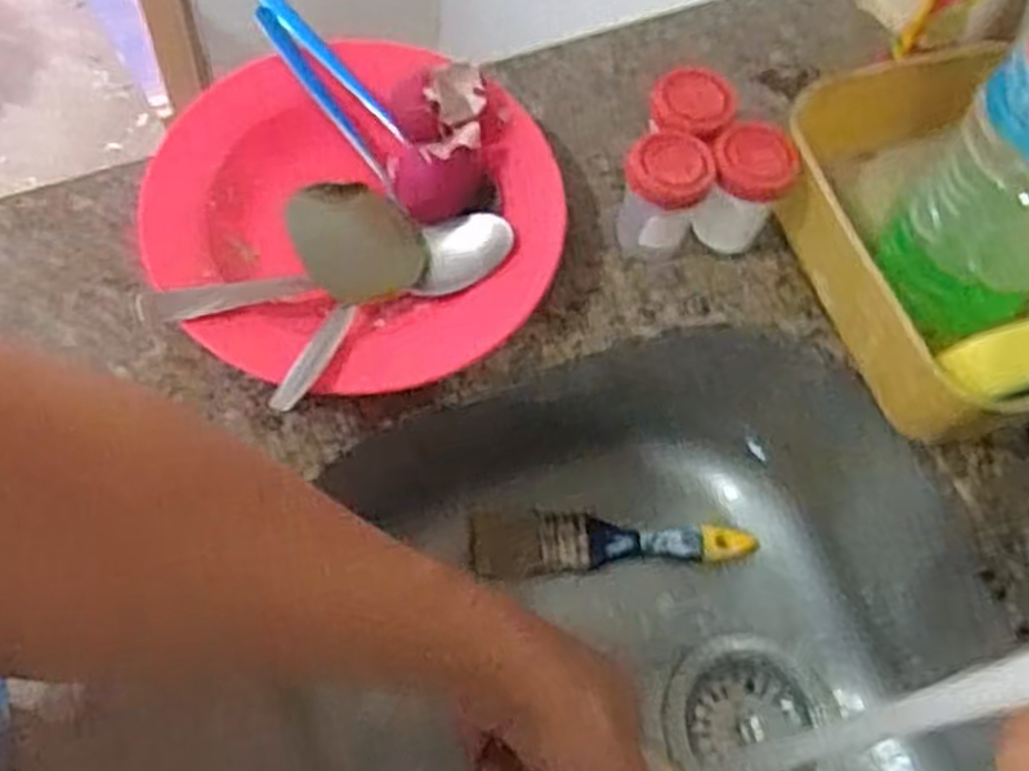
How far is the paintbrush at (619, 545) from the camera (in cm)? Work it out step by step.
Edge pixels: (467, 549), (755, 538)
Real size across the view ≈ 19.7 cm
Apparent size = sqrt((755 - 467)^2 + (549 - 538)^2) = 288 px
Focal length ≈ 1020 px
Distance = focal length * real size / apparent size = 1020 * 19.7 / 288 = 69.8 cm
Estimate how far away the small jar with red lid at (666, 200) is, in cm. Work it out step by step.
Edge pixels: (652, 128), (652, 257)
Real size across the view ≈ 6.9 cm
Apparent size = 257 - 128 = 129 px
Distance = focal length * real size / apparent size = 1020 * 6.9 / 129 = 54.6 cm
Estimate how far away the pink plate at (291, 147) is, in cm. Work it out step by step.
Edge pixels: (136, 217), (569, 217)
Real size across the view ≈ 23.3 cm
Apparent size = 569 - 136 = 433 px
Distance = focal length * real size / apparent size = 1020 * 23.3 / 433 = 54.9 cm
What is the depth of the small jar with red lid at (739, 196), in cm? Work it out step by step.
Edge pixels: (783, 128), (701, 246)
Real size across the view ≈ 7.8 cm
Apparent size = sqrt((783 - 701)^2 + (246 - 128)^2) = 144 px
Distance = focal length * real size / apparent size = 1020 * 7.8 / 144 = 55.2 cm
